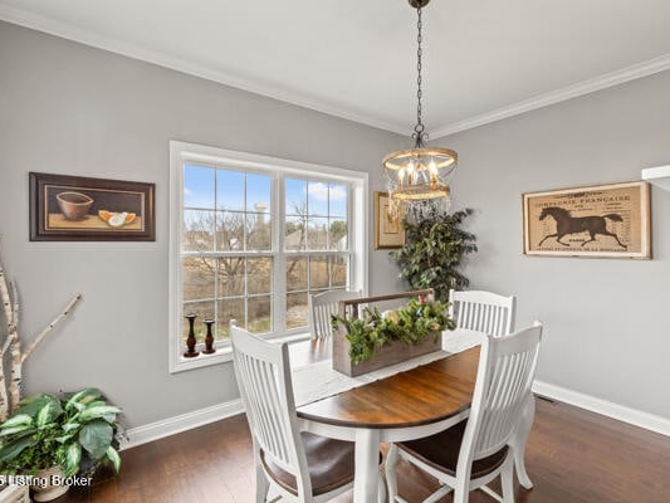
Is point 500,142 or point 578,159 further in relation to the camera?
point 500,142

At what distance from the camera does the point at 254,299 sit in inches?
123

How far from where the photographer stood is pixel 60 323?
84.9 inches

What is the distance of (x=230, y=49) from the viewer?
7.89ft

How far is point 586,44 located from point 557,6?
22.8 inches

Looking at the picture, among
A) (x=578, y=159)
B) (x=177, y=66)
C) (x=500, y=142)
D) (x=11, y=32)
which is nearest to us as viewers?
(x=11, y=32)

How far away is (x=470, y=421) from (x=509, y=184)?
2785mm

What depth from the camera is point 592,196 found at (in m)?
2.91

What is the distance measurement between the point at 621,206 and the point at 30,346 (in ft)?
13.9

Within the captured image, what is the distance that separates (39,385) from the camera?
2.10m

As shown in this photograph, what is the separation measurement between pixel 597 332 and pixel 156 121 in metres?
3.86

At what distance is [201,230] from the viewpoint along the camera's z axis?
9.31 ft

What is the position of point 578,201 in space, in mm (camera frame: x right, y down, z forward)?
(2093, -427, 2986)

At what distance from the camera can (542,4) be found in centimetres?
195

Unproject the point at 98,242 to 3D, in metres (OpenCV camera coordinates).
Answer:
(-1.57, -0.06, 2.28)

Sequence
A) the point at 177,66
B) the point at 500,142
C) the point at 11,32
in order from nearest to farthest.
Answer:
the point at 11,32 < the point at 177,66 < the point at 500,142

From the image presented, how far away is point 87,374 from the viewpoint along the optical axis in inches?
88.3

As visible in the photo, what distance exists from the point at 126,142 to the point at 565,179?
11.6 feet

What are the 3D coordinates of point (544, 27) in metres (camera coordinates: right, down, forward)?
(1.30, -1.39, 2.15)

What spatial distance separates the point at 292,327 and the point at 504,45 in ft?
9.26

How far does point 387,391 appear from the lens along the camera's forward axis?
1.52 metres

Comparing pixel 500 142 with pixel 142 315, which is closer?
pixel 142 315

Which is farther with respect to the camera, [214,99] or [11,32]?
[214,99]
